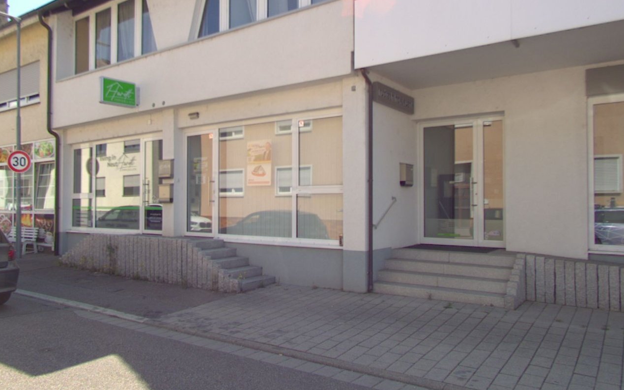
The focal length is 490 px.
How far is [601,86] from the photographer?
317 inches

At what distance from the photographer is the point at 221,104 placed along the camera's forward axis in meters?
9.77

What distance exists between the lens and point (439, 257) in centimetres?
843

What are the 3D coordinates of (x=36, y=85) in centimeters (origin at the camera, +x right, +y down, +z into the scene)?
(-825, -321, 1381)

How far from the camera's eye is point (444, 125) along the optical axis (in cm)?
964

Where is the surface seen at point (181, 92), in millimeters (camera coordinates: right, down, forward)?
(-2690, -2064, 9859)

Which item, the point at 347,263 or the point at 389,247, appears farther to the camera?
the point at 389,247

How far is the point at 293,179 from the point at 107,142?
5.58 metres

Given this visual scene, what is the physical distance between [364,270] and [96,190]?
784cm

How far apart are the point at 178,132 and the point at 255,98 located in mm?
2223

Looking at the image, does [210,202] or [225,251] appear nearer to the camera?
[225,251]

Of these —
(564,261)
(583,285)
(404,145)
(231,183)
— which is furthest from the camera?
(231,183)

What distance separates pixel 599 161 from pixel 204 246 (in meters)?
6.74

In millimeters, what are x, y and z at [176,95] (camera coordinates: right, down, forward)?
(-2837, -2032, 9963)

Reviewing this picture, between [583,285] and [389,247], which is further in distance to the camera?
[389,247]

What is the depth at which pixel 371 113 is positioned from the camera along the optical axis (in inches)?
315

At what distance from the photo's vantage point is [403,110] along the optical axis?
9.29m

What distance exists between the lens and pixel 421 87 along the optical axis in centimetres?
946

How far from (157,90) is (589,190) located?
26.7ft

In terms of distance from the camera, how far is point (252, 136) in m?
9.87

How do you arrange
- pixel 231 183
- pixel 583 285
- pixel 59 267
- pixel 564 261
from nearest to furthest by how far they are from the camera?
pixel 583 285 → pixel 564 261 → pixel 231 183 → pixel 59 267

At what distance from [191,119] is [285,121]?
2.30 m

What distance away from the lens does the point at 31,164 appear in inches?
486
